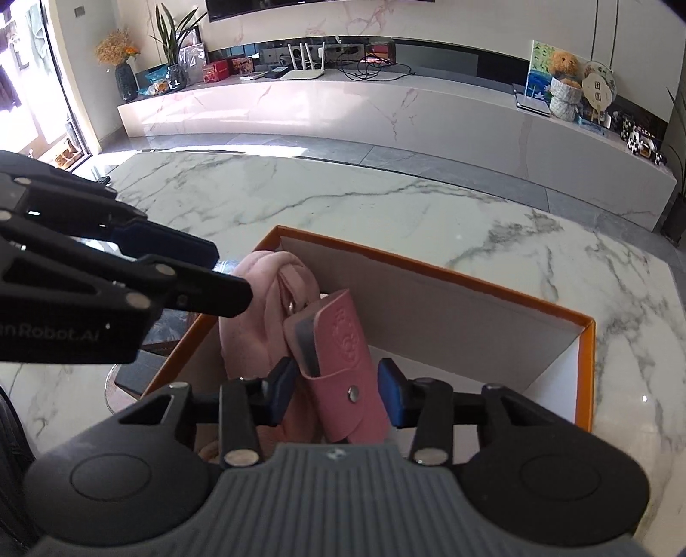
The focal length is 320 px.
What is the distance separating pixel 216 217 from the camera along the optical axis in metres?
0.42

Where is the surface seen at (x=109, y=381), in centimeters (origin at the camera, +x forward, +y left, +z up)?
(25.2, 23.7, -10.2)

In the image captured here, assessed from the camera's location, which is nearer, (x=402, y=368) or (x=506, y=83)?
(x=402, y=368)

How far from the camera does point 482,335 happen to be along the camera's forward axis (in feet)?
0.64

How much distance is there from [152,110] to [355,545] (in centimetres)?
242.3

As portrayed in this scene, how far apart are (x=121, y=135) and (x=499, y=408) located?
9.684 feet

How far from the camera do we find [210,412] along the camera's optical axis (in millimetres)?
80

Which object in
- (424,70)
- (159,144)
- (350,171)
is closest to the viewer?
(350,171)

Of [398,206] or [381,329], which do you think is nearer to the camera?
[381,329]

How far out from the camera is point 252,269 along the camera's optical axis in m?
0.17

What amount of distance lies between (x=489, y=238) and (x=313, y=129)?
130.9cm

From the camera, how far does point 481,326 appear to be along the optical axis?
187 millimetres

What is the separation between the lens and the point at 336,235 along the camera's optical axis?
0.37 meters

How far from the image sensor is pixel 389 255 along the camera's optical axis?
0.18m

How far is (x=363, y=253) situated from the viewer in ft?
0.62

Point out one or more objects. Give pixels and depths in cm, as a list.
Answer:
- router (302, 70): 134.1 cm

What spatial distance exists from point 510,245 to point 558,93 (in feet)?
3.67

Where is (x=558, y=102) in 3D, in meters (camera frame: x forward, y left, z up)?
(0.941, -0.869, 0.718)
